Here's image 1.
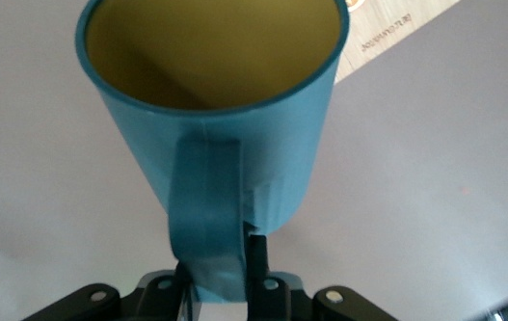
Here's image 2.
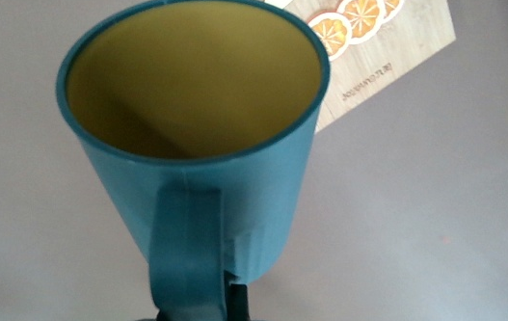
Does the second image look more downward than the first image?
No
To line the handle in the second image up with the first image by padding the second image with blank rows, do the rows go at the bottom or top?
Bottom
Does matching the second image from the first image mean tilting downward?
No
